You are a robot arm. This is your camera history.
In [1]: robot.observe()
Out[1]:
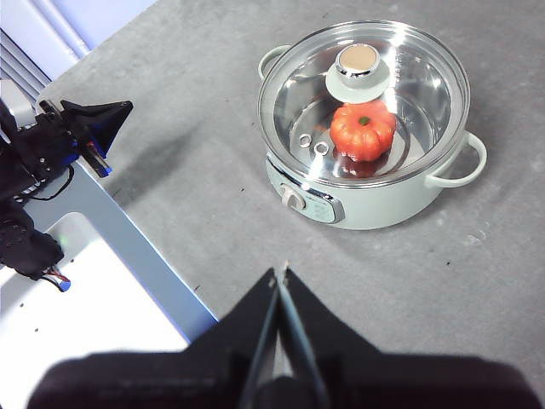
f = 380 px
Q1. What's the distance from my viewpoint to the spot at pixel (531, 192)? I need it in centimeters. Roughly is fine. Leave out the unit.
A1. 50

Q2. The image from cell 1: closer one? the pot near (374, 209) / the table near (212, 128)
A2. pot

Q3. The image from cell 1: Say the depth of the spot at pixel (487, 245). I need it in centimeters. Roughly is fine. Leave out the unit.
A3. 48

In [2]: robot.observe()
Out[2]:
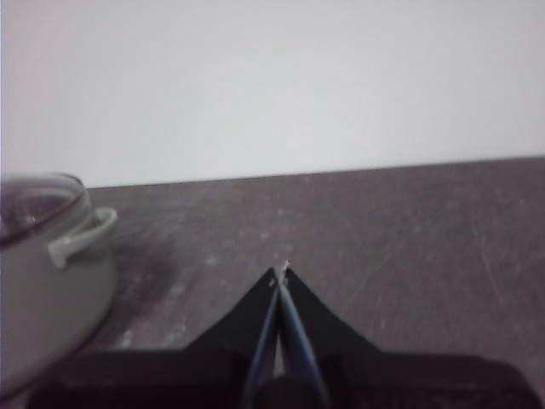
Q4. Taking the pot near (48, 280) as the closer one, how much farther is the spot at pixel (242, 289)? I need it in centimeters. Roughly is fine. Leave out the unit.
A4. 12

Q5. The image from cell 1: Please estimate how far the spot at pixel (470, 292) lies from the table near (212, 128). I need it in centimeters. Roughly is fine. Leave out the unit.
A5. 45

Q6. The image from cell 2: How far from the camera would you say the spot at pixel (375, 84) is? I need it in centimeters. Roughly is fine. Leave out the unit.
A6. 71

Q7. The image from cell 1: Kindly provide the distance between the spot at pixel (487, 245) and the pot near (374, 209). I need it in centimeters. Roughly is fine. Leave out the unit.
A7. 17

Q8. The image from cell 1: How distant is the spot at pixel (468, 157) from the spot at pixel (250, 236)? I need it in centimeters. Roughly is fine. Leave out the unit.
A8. 32

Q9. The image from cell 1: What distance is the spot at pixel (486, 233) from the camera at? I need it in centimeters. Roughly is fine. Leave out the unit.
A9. 49

